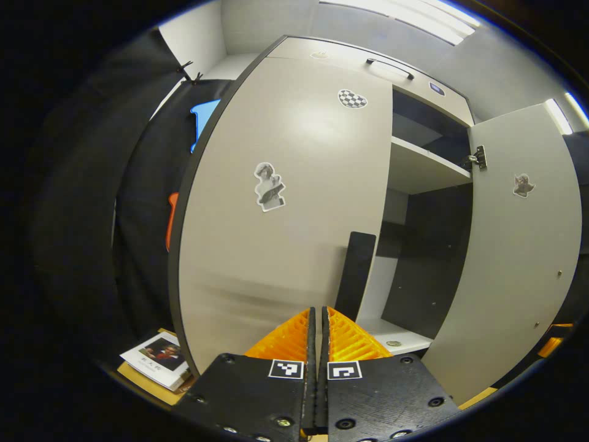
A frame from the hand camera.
[request] How far is pixel (370, 171) located from the dark vertical handle at (356, 275)?
[reply] 5.9 inches
[request] For my depth test, please say which of the dark vertical handle at (356, 275) and pixel (324, 190) is the farther object.
[reply] pixel (324, 190)
[request] What distance separates pixel (370, 171) from the camera?
[reply] 9.3 inches
